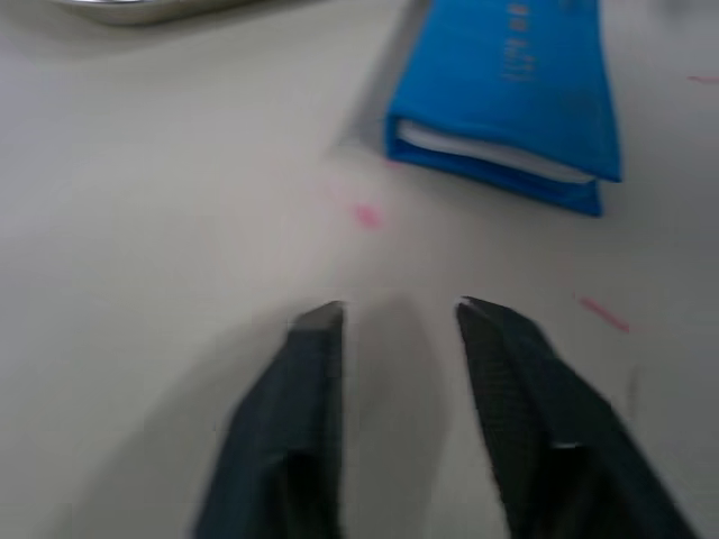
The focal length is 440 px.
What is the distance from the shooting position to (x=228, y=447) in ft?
0.20

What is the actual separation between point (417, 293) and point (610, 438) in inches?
2.72

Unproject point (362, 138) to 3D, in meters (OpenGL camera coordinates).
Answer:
(0.001, 0.048, -0.162)

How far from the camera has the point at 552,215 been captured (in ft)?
0.50

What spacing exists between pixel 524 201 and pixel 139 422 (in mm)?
132

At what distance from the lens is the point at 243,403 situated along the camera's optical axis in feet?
0.21

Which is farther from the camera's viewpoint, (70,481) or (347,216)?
(347,216)

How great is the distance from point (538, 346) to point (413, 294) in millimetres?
52

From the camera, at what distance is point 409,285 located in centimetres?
12.7

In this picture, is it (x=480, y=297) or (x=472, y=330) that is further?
(x=480, y=297)

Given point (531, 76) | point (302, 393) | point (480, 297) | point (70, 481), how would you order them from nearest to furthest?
point (302, 393) → point (70, 481) → point (480, 297) → point (531, 76)

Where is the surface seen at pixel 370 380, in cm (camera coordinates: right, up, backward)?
(0.3, -2.6, -10.7)

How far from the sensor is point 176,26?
0.623 ft

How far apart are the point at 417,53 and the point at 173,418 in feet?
0.48

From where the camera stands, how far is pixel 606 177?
0.14 m

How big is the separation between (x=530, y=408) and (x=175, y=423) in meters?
0.07

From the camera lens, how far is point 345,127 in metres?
0.16

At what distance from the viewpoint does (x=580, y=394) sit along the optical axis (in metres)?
0.07

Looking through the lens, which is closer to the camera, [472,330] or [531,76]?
[472,330]

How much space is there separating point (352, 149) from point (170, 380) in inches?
3.82

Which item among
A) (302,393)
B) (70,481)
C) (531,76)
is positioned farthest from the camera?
(531,76)

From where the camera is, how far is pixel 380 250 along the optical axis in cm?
13.3

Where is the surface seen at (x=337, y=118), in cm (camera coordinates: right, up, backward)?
(-0.8, 5.7, -16.6)
